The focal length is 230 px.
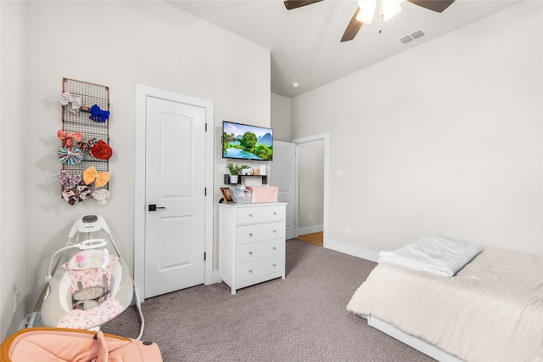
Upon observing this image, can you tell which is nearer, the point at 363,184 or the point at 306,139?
the point at 363,184

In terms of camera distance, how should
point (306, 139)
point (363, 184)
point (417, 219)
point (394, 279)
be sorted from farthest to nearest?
point (306, 139)
point (363, 184)
point (417, 219)
point (394, 279)

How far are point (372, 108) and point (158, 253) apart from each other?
356 cm

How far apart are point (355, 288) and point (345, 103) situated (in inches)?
115

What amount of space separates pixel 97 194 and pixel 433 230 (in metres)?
3.74

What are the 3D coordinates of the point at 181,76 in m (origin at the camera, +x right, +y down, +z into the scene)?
(-0.99, -1.15, 2.58)

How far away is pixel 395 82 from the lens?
133 inches

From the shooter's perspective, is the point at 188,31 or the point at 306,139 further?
the point at 306,139

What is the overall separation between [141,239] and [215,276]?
95 centimetres

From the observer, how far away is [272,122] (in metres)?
4.80

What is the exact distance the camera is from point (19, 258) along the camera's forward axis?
65.1 inches

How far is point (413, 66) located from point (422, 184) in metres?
1.61

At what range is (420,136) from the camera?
3139 mm

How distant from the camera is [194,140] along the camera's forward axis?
2646mm

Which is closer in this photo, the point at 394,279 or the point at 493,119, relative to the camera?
the point at 394,279

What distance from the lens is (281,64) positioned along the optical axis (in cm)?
369

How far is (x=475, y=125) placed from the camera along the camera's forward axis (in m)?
2.69

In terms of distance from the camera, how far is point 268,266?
2.77 meters

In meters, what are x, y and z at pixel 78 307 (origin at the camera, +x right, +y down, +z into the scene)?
(-1.32, 0.86, 1.61)

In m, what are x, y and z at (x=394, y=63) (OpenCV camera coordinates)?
(1.78, -1.71, 3.40)

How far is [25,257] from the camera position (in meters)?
1.78

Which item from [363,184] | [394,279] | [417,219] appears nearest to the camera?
[394,279]

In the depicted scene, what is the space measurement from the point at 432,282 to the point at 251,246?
167 cm
